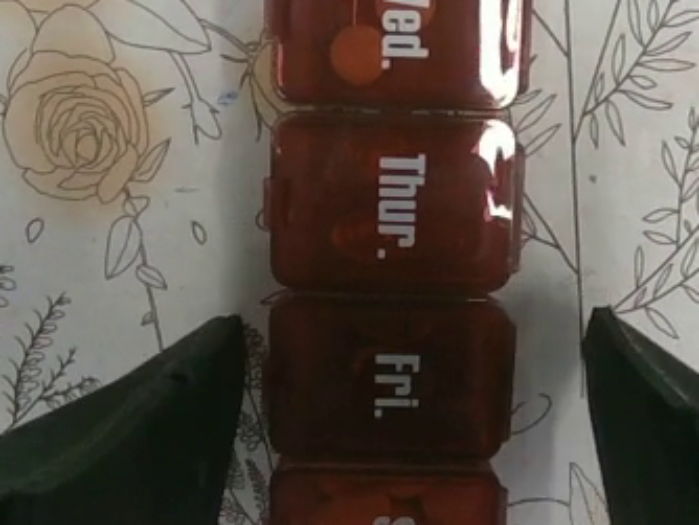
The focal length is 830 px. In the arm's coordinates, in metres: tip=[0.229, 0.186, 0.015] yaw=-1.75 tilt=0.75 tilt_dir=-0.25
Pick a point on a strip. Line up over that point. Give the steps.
Strip: pixel (390, 243)
Going straight down, the gripper lands at: (413, 334)
Offset right in the image: about -0.004 m
Offset up in the image: about 0.019 m
Image right, in the arm's axes = (cos(yaw), sin(yaw)) = (cos(-1.75), sin(-1.75)) = (-0.178, -0.984)
Image up, in the arm's axes = (-sin(yaw), cos(yaw)) = (0.984, -0.178)
Move = offset right * image right + offset up * image up = -0.004 * (-0.178, -0.984) + 0.019 * (0.984, -0.178) = (0.019, 0.001) m
Goal = tip + move = (0.229, 0.186) + (0.019, 0.001) = (0.248, 0.187) m
Length of the move = sqrt(0.019^2 + 0.001^2) = 0.019 m
Lined up before the move (within 0.02 m)? 0.019 < 0.02, so yes
